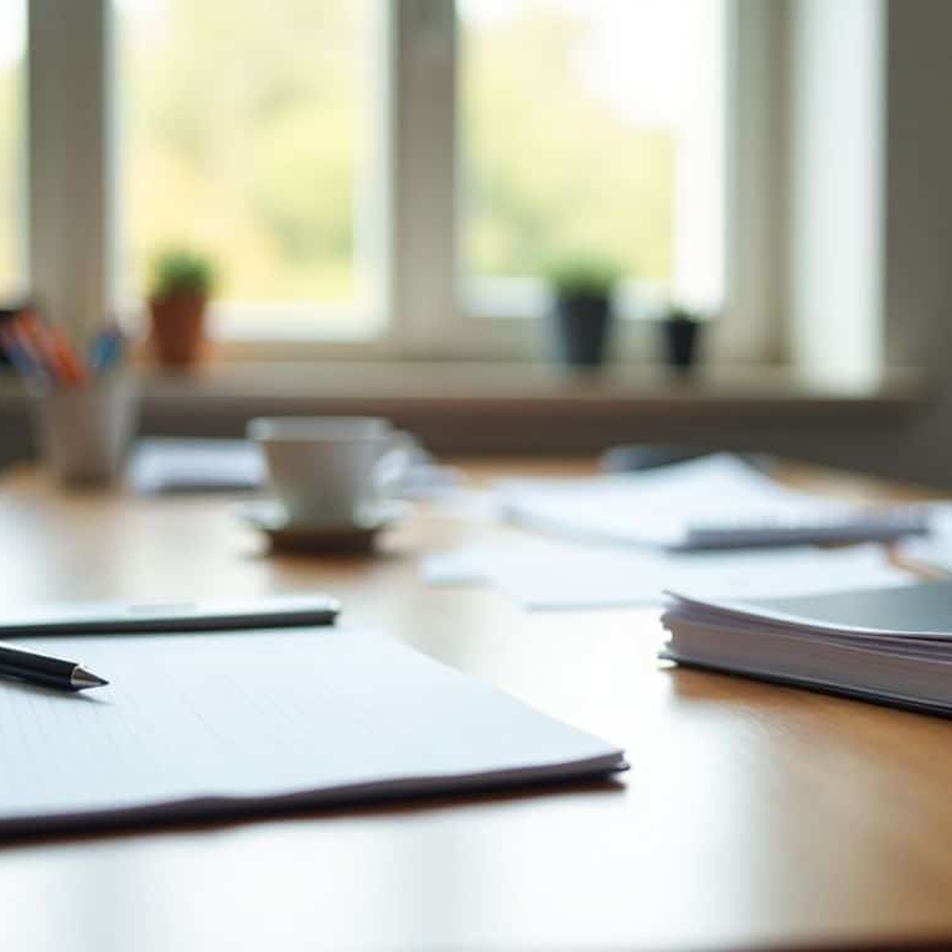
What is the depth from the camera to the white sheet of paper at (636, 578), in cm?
101.0
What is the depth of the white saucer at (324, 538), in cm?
116.5
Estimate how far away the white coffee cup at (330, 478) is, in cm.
119.7
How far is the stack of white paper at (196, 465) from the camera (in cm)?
169.3
